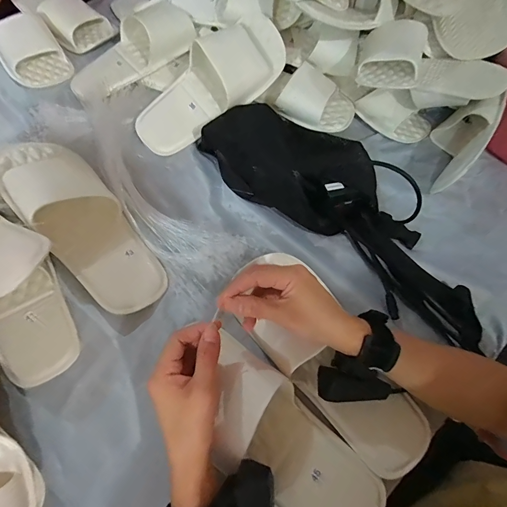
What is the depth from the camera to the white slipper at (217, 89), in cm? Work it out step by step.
Edge pixels: (136, 132), (278, 32)
True size across the line of sight ≈ 26.8 cm
Size in the image = √((278 - 136)² + (132 - 32)²) = 174 px
Focal length ≈ 340 px
Depth = focal length × true size / size in the image = 340 × 26.8 / 174 = 52.4 cm
